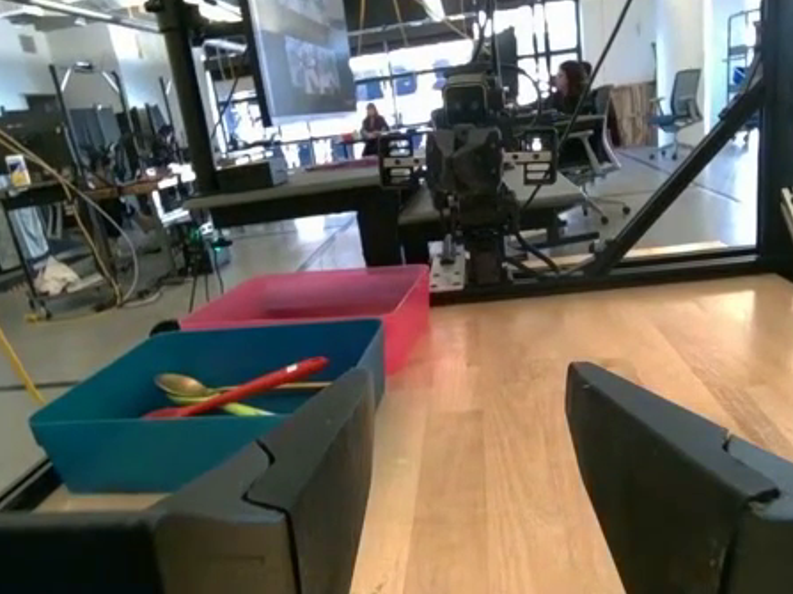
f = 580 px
How far forward is the blue tray seen at (117, 454), measured from the fingertips along where the gripper points? A rough figure will do.
approximately 26 cm

Is the blue tray seen at (117, 454) left or right of the robot hand?
left

